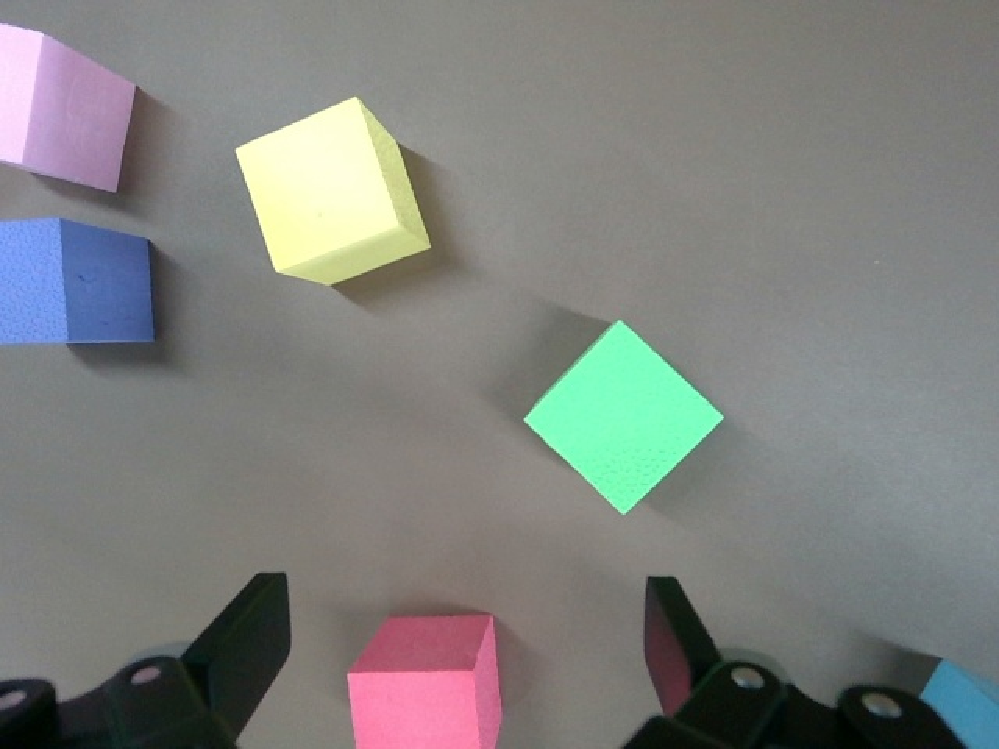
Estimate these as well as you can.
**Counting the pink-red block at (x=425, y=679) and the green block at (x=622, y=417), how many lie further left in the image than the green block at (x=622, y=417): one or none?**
One.

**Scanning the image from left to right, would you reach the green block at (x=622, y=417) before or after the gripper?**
After.

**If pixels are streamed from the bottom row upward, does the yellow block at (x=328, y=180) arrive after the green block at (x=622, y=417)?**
Yes.

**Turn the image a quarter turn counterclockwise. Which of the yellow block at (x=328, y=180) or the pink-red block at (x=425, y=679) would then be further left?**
The yellow block.

